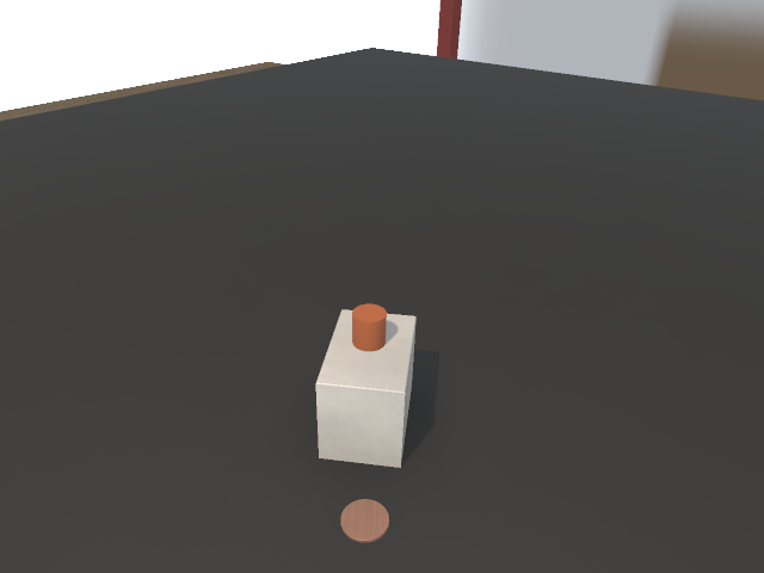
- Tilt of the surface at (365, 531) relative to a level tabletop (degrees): 0°
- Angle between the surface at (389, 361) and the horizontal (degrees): 0°
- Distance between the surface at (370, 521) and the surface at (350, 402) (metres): 0.057 metres
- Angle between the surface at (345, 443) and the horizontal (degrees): 90°
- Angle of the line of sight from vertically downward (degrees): 59°
